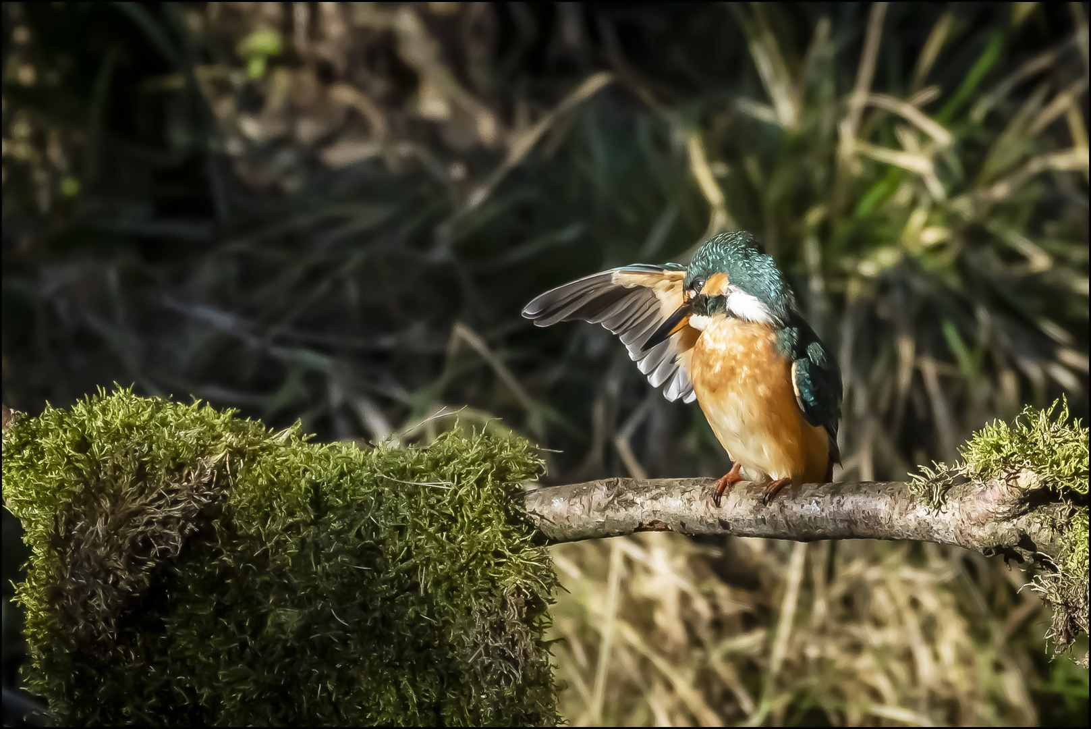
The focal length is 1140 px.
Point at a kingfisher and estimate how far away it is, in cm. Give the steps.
Pixel: (723, 354)
Edges: (612, 268), (839, 452)
Apparent size = √((839 - 612)² + (452 - 268)²) = 292 px
Physical size ≈ 11.3 cm
Depth = focal length × physical size / apparent size = 1140 × 11.3 / 292 = 44.1 cm
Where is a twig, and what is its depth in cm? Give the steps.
Pixel: (805, 511)
Edges: (526, 502), (1058, 515)
Apparent size = √((1058 - 526)² + (515 - 502)²) = 532 px
Physical size ≈ 18.3 cm
Depth = focal length × physical size / apparent size = 1140 × 18.3 / 532 = 39.2 cm
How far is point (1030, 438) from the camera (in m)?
0.347
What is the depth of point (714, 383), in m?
0.442
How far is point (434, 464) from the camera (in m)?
0.409
